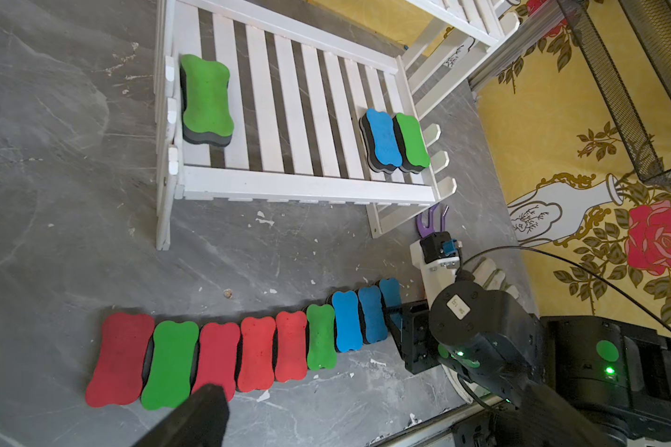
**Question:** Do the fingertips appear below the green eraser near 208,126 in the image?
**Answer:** yes

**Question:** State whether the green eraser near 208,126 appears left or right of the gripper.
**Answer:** left

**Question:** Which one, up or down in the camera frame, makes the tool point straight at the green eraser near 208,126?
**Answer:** up

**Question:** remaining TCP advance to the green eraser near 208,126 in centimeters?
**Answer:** 19.5

